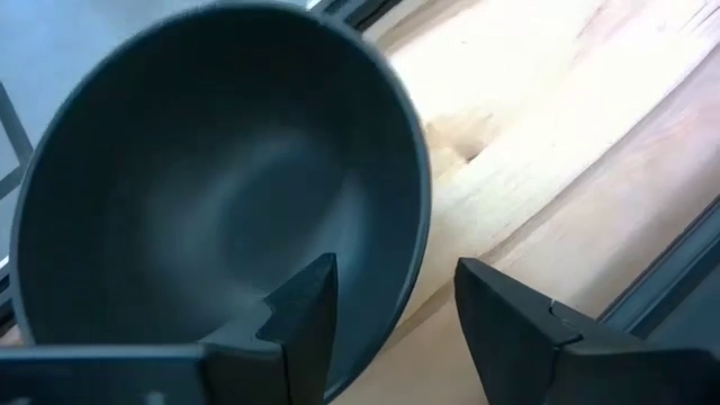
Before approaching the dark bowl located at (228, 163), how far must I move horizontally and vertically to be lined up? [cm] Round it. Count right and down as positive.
[-8, -1]

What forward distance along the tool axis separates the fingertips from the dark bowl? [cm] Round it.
9

